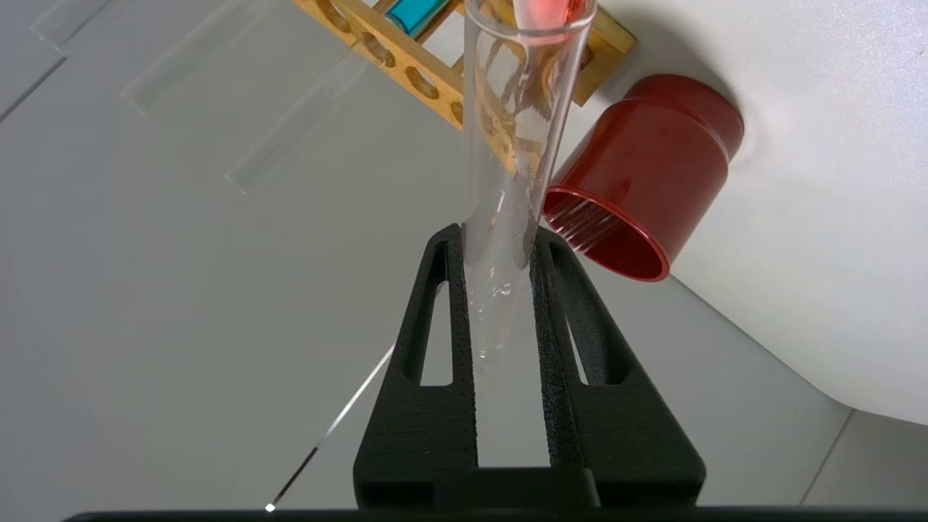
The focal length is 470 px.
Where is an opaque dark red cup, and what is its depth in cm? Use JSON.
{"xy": [639, 180], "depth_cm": 22.4}
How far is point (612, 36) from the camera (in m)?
0.243
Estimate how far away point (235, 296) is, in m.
0.426
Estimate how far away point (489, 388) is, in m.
0.443
